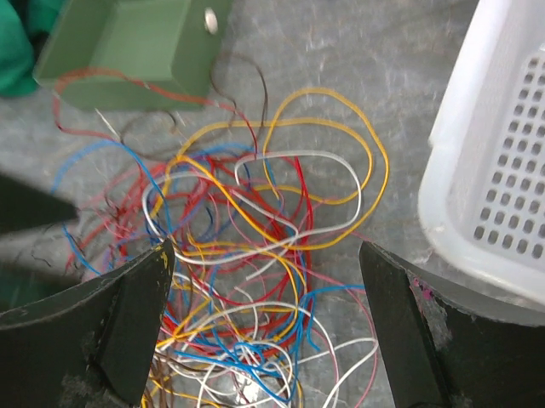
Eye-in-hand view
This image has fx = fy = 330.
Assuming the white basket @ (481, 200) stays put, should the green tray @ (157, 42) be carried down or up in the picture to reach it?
down

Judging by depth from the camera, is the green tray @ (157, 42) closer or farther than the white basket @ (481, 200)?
farther

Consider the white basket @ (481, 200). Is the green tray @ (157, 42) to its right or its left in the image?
left

